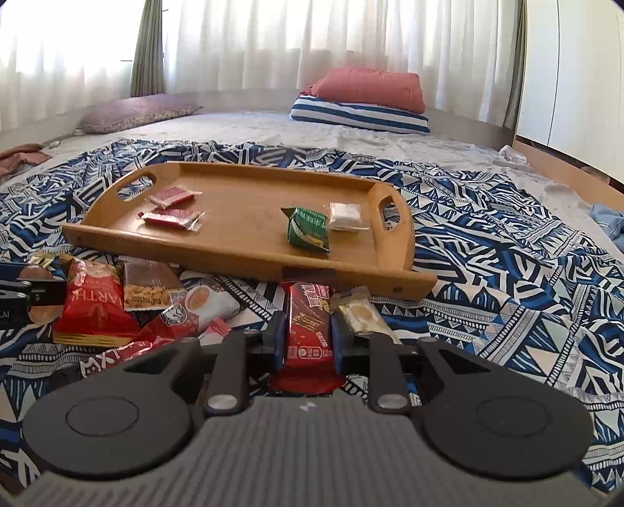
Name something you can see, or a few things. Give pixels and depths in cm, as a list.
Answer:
- red bar (308, 332): 13.3 cm

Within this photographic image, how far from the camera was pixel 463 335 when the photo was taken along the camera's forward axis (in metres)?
0.190

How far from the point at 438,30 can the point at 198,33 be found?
147.0 cm

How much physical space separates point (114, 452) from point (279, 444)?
0.032m

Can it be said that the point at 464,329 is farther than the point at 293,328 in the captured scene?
Yes

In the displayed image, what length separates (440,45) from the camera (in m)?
1.254

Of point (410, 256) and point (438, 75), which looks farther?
point (438, 75)

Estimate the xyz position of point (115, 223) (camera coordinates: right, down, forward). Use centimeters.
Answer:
(-23.3, -3.0, 29.5)

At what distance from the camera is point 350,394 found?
14.0 centimetres

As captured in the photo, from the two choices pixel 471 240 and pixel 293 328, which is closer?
pixel 293 328

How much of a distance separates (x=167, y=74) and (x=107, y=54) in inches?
18.93

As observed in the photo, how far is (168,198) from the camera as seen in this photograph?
0.330m

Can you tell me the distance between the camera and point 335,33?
1.350 meters

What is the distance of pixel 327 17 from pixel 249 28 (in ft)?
1.536

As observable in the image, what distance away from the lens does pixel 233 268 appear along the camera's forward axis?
23.8cm

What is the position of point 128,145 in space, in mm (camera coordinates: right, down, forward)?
(-551, -314, 727)

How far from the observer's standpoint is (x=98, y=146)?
765 millimetres

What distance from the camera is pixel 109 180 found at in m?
0.408
